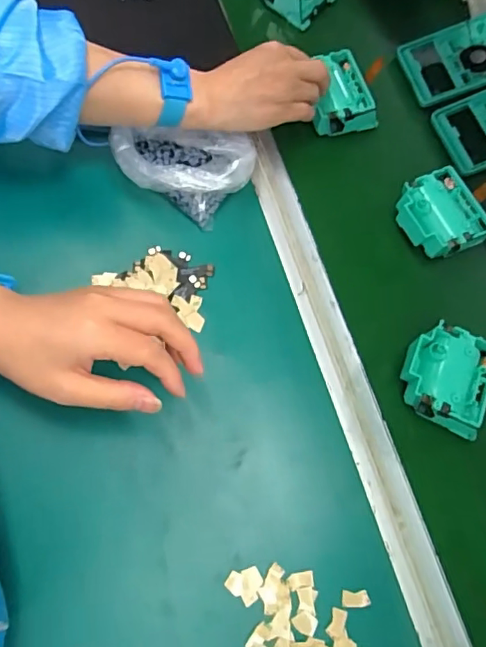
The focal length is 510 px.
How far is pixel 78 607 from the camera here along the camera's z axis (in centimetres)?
37.2

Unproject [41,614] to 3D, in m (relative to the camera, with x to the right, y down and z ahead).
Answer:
(-0.149, 0.212, 0.367)

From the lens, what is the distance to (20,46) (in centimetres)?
35.2

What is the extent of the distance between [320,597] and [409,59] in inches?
21.83

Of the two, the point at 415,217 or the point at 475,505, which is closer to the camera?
the point at 475,505

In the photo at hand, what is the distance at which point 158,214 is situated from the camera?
0.473 meters

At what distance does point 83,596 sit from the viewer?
376 mm

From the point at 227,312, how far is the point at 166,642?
0.846 feet

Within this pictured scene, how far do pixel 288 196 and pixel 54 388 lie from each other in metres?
0.298

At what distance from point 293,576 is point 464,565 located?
141mm

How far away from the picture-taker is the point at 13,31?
0.351 metres

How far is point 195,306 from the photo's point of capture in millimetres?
453

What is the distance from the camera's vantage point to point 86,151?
18.42 inches

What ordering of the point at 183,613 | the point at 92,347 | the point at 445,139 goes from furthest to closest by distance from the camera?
the point at 445,139, the point at 183,613, the point at 92,347

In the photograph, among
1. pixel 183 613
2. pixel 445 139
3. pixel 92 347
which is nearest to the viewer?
pixel 92 347

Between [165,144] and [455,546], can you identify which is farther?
[165,144]

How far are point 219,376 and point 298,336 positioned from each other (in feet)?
0.256

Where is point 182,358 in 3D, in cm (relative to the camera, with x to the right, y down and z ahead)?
(-4.4, 2.4, 35.3)

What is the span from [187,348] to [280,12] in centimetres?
44.8

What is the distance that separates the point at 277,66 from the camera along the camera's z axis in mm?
453

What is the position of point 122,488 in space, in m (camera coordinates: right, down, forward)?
(-0.100, 0.134, 0.411)

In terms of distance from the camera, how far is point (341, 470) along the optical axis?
0.427 m

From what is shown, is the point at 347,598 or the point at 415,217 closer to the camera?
the point at 347,598
